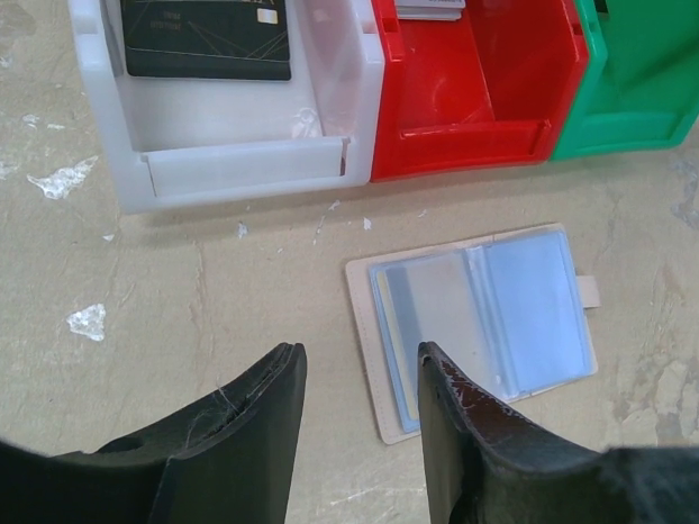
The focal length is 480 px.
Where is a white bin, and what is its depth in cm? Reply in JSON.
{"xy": [238, 166], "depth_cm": 22.2}
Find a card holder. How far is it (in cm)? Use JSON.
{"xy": [474, 324], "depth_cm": 29.6}
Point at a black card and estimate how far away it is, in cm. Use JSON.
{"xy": [207, 37], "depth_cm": 26.1}
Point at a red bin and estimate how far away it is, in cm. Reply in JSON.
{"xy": [486, 99], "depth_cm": 32.3}
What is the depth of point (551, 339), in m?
0.309
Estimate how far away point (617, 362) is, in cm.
33.4
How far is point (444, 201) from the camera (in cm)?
30.5
